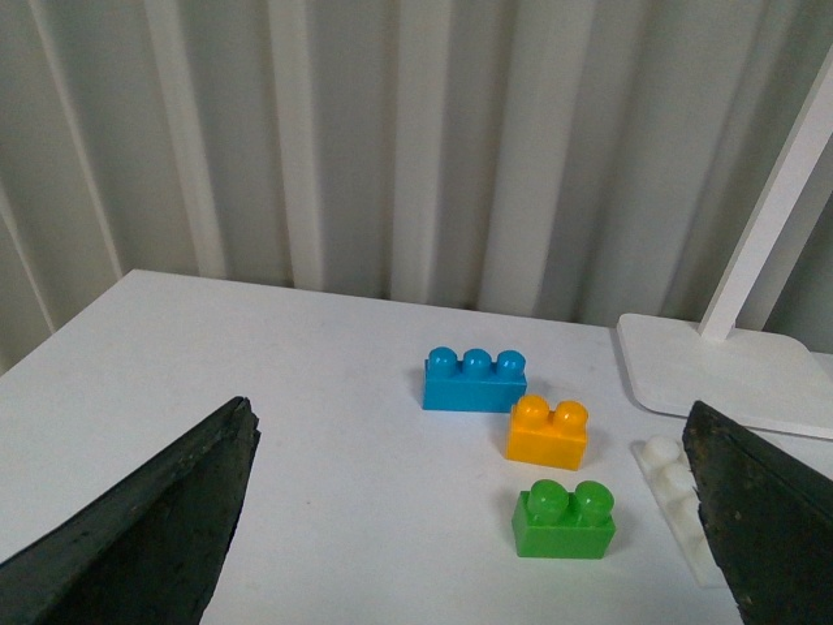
Is the yellow block's width bigger than 4 inches? True or false?
false

